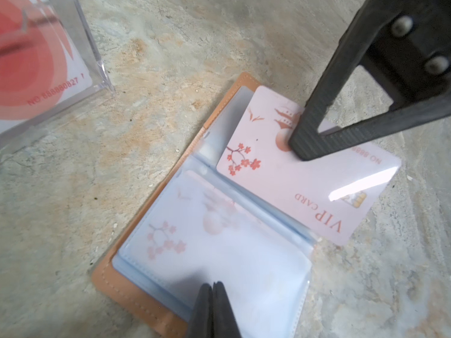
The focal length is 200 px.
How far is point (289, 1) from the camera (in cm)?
23.5
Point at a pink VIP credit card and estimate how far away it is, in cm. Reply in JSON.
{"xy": [307, 179], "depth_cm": 11.2}
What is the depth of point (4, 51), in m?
0.092
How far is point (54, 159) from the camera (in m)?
0.101
